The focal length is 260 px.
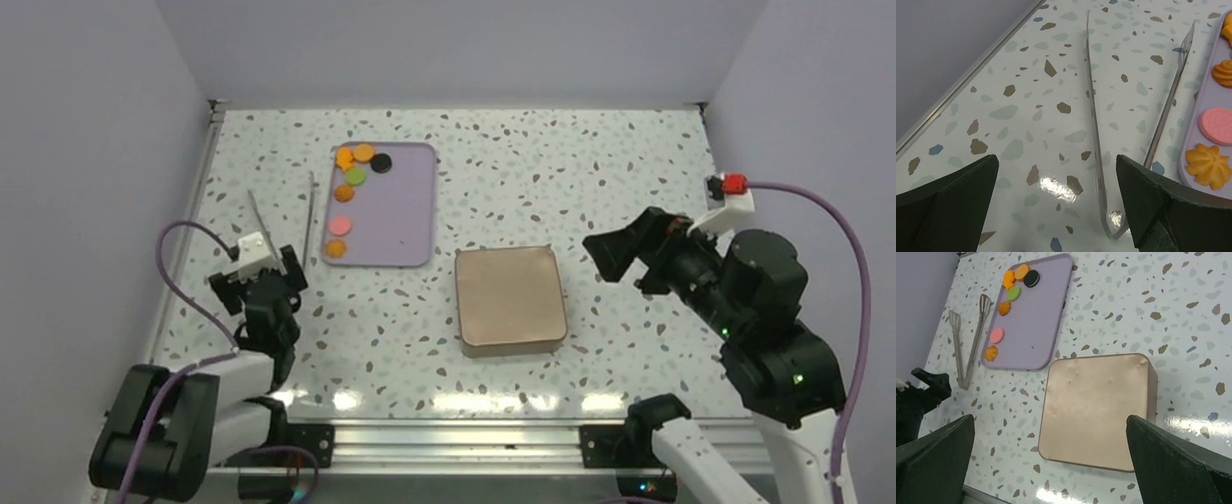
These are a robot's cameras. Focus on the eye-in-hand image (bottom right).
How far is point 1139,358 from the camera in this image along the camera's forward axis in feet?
1.367

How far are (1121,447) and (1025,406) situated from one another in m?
0.262

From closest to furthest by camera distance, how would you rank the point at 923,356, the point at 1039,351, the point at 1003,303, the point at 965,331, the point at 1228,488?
the point at 1228,488 < the point at 1039,351 < the point at 1003,303 < the point at 965,331 < the point at 923,356

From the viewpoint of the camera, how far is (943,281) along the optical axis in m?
0.940

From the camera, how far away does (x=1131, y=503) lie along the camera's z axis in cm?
41.8

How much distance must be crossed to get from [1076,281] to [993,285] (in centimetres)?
28.8

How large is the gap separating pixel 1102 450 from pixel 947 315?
2.344 feet

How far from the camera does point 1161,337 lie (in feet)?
1.594

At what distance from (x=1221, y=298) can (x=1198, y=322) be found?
54 mm

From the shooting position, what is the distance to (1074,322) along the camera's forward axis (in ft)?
1.943

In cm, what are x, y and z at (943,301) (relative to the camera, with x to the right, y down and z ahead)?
(-43.5, -27.8, 94.4)

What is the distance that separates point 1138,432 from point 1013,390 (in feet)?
1.675

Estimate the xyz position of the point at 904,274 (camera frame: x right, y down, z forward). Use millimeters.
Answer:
(-506, -329, 820)

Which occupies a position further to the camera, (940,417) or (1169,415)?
(940,417)

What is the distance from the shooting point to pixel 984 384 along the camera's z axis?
67.0 centimetres

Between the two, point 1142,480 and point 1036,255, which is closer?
point 1142,480

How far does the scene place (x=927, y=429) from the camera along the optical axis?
2.383ft

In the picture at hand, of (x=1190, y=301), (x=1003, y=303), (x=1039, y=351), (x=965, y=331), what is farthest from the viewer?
(x=965, y=331)

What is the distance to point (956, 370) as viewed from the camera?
0.747 m

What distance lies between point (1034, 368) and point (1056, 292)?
0.647 ft

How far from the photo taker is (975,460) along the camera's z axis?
60.3cm

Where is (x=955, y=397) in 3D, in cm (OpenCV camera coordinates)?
(-29.6, 5.4, 70.8)

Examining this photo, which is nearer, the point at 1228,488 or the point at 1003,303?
the point at 1228,488
